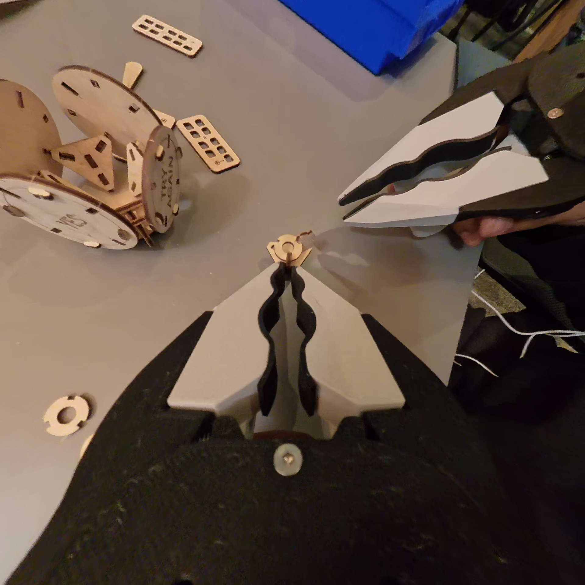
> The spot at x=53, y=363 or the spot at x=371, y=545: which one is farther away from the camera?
The spot at x=53, y=363.
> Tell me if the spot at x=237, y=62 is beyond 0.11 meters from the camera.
Yes.
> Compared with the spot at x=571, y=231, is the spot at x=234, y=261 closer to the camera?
Yes.
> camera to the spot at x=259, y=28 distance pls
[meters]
0.261 meters.
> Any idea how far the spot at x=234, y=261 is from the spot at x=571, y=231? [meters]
0.263 meters.
